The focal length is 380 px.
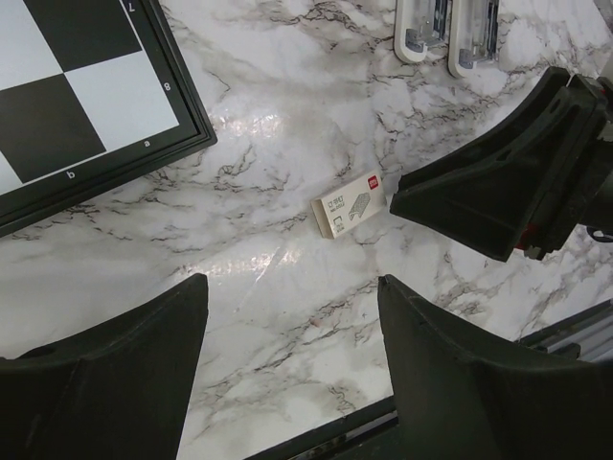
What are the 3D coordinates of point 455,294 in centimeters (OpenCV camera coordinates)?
(14.7, 6.0, 37.5)

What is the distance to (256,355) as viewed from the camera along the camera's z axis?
0.26 m

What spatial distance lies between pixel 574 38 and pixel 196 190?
47.2 cm

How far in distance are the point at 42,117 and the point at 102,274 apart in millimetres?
81

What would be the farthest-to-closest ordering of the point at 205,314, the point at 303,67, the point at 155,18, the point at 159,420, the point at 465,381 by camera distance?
the point at 303,67
the point at 155,18
the point at 205,314
the point at 159,420
the point at 465,381

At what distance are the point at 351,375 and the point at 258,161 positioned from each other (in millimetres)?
192

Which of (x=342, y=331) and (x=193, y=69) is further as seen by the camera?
(x=342, y=331)

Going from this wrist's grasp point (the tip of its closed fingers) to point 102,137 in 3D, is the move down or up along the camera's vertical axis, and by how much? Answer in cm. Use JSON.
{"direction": "up", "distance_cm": 6.3}

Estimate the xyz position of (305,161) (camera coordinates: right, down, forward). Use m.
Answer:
(-0.003, -0.049, 0.254)

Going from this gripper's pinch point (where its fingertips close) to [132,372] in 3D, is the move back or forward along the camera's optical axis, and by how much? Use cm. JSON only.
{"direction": "back", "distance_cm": 6.4}

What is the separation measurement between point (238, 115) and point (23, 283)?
0.463 ft

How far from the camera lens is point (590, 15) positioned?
0.44 metres

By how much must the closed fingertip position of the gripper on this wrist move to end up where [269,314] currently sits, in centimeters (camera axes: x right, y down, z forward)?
(-2.1, 3.6, 10.9)

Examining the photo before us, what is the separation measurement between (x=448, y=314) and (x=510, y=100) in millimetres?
361

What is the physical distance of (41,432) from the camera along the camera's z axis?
5.9 cm

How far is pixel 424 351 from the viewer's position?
88mm

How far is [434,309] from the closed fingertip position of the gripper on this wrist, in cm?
6.1

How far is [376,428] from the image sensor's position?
349 millimetres

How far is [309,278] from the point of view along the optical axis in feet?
0.89

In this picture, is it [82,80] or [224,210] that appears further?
[224,210]

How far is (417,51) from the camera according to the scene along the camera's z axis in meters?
0.28

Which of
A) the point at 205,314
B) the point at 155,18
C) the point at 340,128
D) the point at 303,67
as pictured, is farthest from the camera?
the point at 340,128

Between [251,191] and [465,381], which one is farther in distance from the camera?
[251,191]

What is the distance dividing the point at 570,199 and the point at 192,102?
0.675 feet

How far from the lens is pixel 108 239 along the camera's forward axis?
195mm

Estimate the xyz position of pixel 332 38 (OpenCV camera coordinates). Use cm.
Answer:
(1.6, -13.2, 25.1)

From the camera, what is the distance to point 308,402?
0.952 ft
